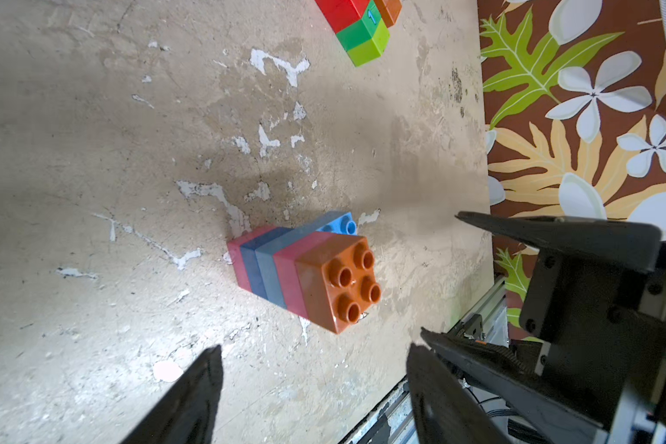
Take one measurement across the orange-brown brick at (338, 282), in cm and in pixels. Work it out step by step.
Actual size ≈ 3.6 cm
Opposite edges: (302, 292), (374, 274)
Size in the image = √((374 − 302)² + (292 − 274)²) = 74 px
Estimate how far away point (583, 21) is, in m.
0.562
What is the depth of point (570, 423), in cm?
13.4
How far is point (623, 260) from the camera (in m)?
0.135
